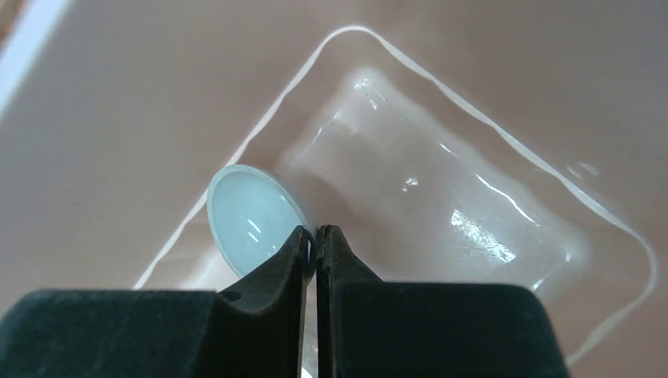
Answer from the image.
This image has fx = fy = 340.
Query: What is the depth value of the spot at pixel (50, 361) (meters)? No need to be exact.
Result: Around 0.03 meters.
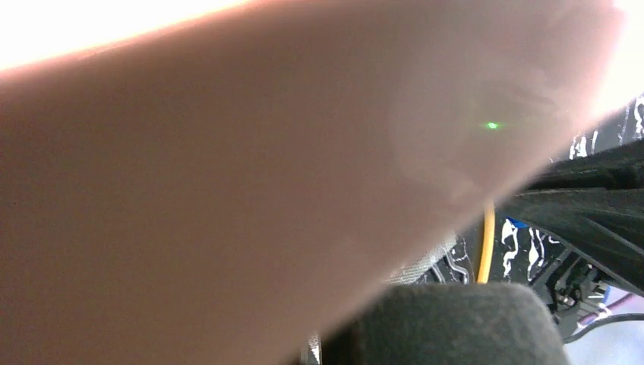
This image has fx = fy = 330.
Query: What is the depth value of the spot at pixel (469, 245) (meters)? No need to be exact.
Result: Around 0.26 meters.
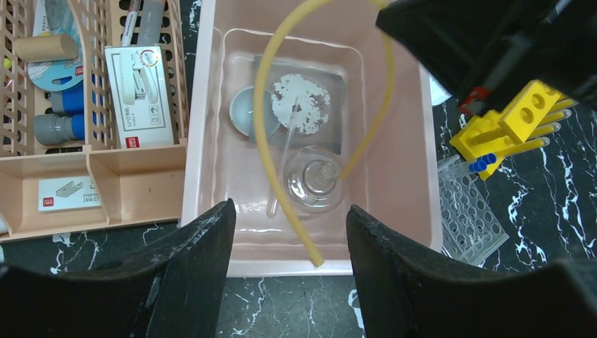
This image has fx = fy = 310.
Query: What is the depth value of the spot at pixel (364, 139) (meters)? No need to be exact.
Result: Around 0.38 meters.
